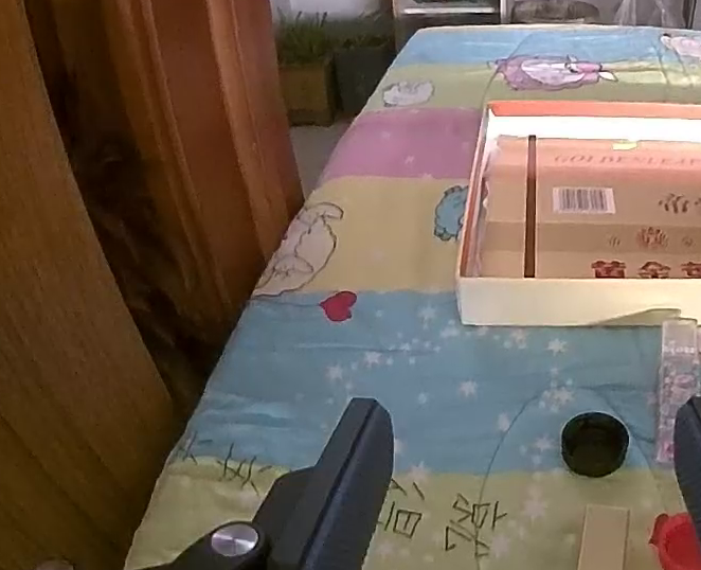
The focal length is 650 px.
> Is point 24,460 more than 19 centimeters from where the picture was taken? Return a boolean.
True
